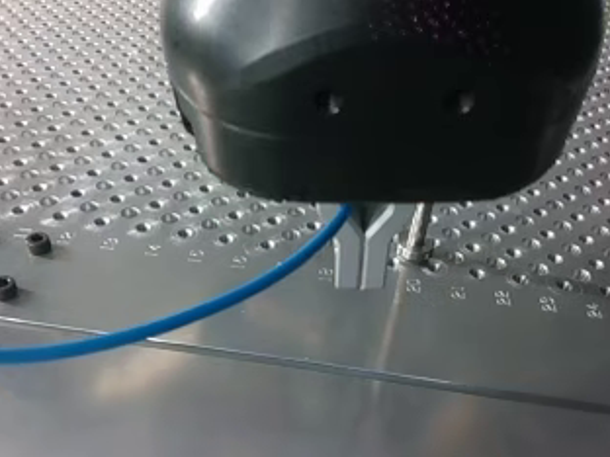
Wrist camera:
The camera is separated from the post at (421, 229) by 274 millimeters.
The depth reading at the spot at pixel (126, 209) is 296 millimeters.
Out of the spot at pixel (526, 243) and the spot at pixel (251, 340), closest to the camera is the spot at pixel (251, 340).
